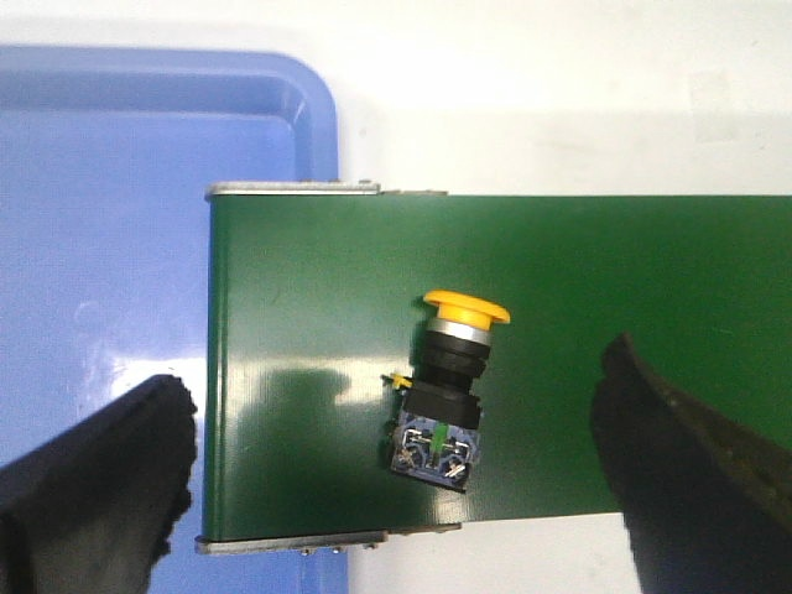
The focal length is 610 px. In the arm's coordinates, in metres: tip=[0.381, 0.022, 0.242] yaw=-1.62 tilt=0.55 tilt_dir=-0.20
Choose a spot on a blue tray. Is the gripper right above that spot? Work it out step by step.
Blue tray: pixel (116, 136)
Going straight down, the gripper lands at: (353, 412)
Error right in the picture ~ -0.129 m
Error up in the picture ~ 0.139 m
Picture right, in the arm's axes = (cos(yaw), sin(yaw)) = (cos(-1.62), sin(-1.62)) = (-0.049, -0.999)
Picture up, in the arm's axes = (-sin(yaw), cos(yaw)) = (0.999, -0.049)
Move = error right * picture right + error up * picture up = -0.129 * (-0.049, -0.999) + 0.139 * (0.999, -0.049) = (0.145, 0.122) m
Target = tip + move = (0.381, 0.022) + (0.145, 0.122) = (0.526, 0.144) m
Length of the move = sqrt(0.145**2 + 0.122**2) = 0.189 m
Lined up (within 0.02 m)? 0.189 >= 0.02, so no
